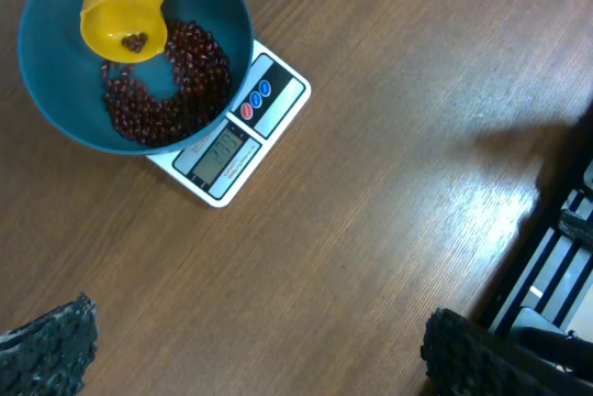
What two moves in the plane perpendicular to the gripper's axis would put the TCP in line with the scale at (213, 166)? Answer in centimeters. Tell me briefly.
It's 4.9 centimeters left and 4.6 centimeters down.
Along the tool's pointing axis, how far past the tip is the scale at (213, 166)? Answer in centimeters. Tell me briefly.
23.7 centimeters along the approach axis.
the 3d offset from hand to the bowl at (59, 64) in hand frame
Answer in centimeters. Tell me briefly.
It needs 16.8 centimeters left, 4.4 centimeters up and 23.4 centimeters forward.
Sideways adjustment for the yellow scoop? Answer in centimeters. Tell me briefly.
I'd say 12.5 centimeters left.
